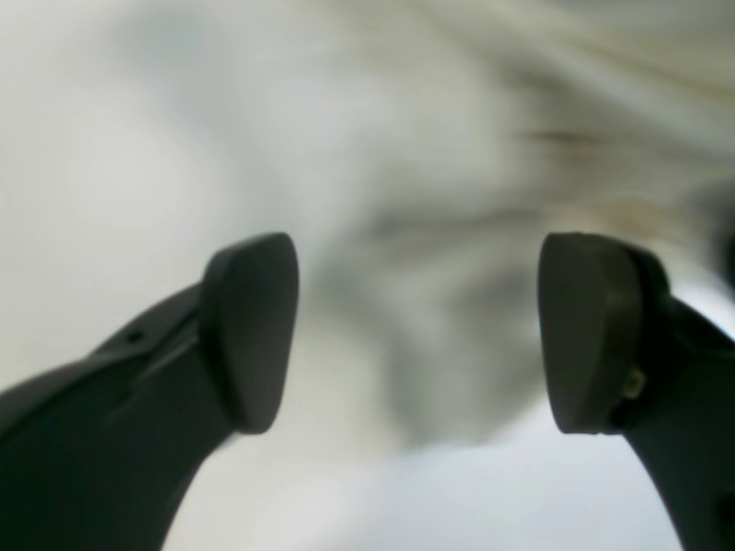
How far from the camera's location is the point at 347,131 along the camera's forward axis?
0.134 meters

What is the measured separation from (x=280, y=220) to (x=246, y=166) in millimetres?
17

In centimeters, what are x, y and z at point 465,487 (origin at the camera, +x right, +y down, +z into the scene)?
(2.6, 5.5, 11.8)

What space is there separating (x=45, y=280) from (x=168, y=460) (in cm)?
6.9

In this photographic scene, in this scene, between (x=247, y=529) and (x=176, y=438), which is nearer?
(x=176, y=438)

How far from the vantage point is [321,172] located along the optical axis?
0.132 m

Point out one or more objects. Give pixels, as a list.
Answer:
- T-shirt (472, 237)

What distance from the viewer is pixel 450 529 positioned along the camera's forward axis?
0.379ft

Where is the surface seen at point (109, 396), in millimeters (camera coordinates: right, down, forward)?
(-34, 16, 66)

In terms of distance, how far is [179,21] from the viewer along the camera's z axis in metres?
0.137

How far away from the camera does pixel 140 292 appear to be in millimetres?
122

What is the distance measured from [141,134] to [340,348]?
0.247 ft

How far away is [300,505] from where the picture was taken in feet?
0.377

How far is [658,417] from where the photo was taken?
0.235 ft

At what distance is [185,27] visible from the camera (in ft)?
0.448

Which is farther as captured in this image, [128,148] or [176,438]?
[128,148]

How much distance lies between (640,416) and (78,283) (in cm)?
12.7
